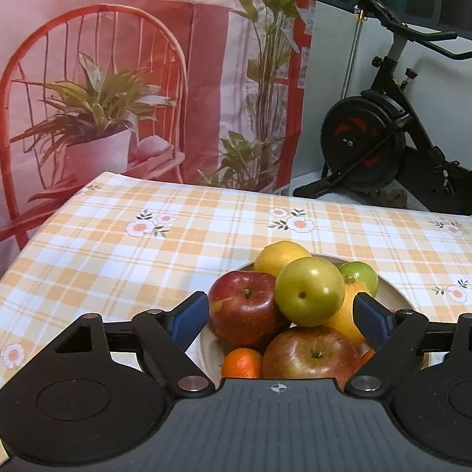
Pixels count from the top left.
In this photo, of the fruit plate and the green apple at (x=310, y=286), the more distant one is the fruit plate.
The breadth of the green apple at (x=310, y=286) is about 0.045 m.
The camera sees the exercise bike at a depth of 1.311 m.
